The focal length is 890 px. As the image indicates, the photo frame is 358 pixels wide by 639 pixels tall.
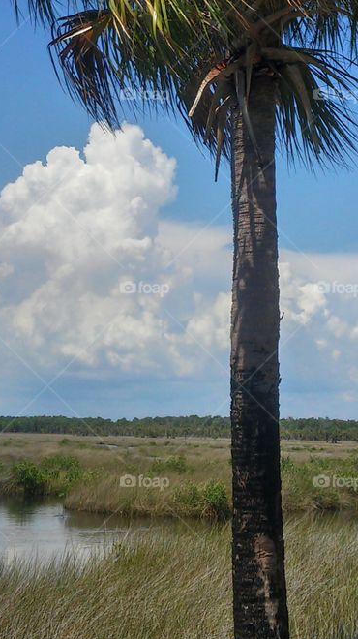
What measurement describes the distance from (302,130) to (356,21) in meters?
1.29

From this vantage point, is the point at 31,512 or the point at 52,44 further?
the point at 31,512

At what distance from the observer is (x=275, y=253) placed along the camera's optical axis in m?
5.36

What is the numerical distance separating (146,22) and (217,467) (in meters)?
26.1

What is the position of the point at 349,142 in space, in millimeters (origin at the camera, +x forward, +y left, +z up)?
(7308, -1427, 1473)

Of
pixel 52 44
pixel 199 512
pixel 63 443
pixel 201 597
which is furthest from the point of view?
pixel 63 443

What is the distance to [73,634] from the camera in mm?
6766

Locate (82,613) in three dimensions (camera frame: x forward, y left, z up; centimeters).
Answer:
(722, 75, -227)

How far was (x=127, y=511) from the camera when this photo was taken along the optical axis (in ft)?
78.2

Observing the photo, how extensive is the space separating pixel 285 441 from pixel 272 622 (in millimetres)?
57903

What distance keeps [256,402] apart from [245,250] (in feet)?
3.00

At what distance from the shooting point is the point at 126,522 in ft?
76.1

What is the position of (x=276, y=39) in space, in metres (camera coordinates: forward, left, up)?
(5.49, -0.62, 1.77)

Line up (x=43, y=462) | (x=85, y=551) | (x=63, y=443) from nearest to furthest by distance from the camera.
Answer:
(x=85, y=551) < (x=43, y=462) < (x=63, y=443)

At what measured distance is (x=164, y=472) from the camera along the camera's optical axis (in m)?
28.0

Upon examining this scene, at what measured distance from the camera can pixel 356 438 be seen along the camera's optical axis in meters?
63.0

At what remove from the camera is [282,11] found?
17.3 ft

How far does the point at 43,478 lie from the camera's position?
28338 mm

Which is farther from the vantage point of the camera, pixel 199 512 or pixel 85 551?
pixel 199 512

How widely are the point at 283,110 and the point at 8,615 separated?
4477 millimetres

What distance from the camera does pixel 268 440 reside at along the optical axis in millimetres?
5147

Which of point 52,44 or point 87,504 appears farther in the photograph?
point 87,504

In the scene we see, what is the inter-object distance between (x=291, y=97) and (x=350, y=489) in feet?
70.7
